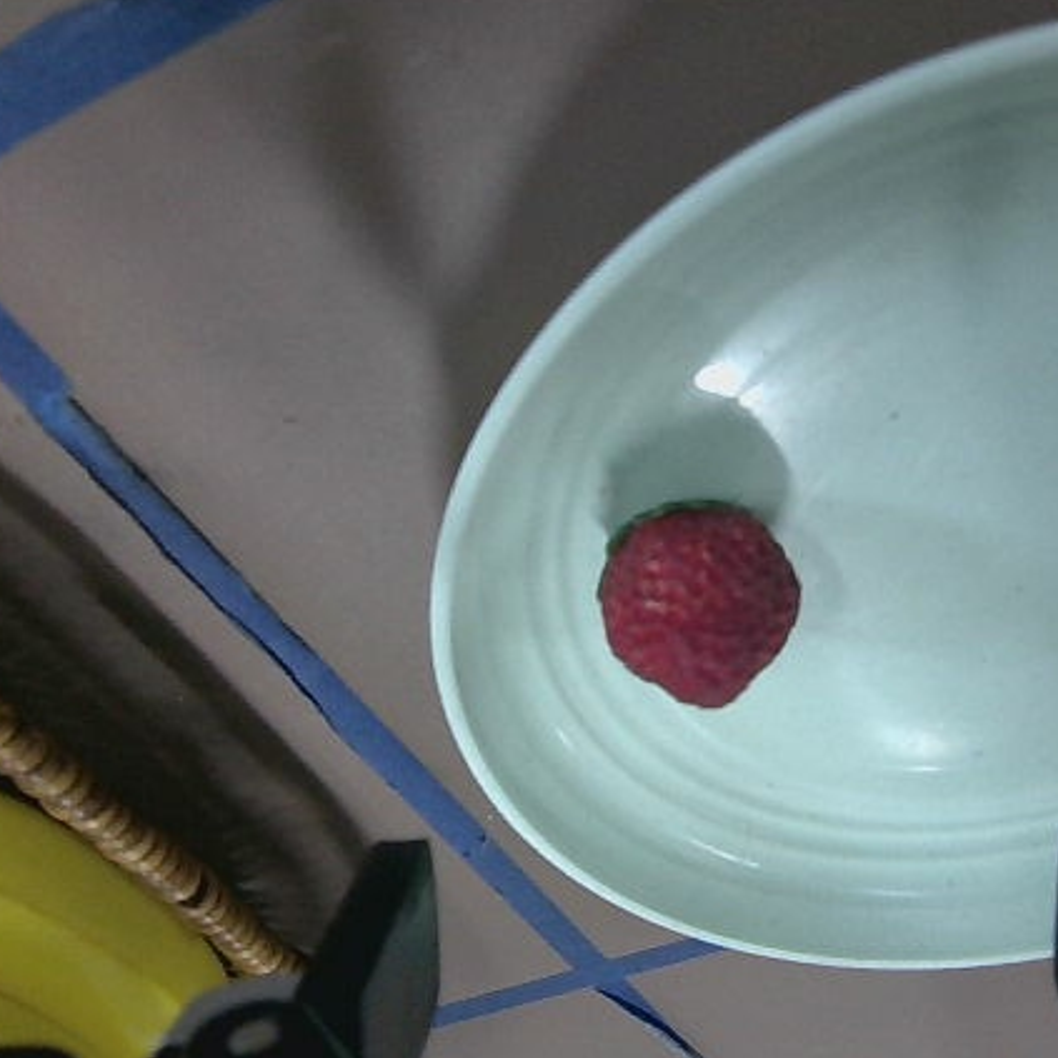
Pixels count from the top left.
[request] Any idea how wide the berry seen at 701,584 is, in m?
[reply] 0.032 metres
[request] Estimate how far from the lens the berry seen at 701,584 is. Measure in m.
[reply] 0.179 metres
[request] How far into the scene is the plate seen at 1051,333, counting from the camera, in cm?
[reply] 17.8 centimetres
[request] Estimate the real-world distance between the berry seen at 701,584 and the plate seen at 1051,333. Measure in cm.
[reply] 6.5 centimetres
